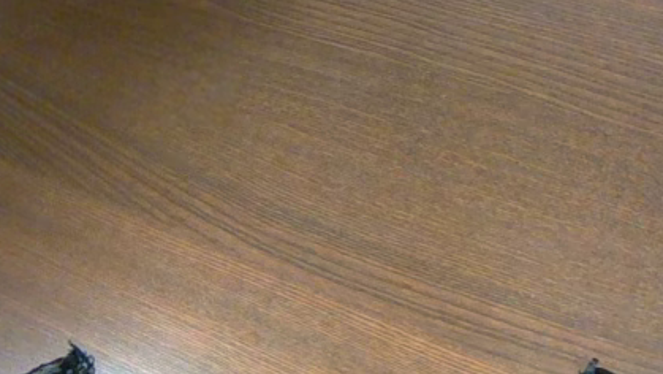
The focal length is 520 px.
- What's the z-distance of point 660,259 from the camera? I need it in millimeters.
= 311
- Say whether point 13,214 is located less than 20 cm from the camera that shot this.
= No.
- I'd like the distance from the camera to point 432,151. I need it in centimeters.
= 35.6
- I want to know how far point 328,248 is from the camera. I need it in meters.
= 0.353
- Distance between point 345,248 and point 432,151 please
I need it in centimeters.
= 9.0
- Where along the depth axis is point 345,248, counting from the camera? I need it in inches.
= 13.8
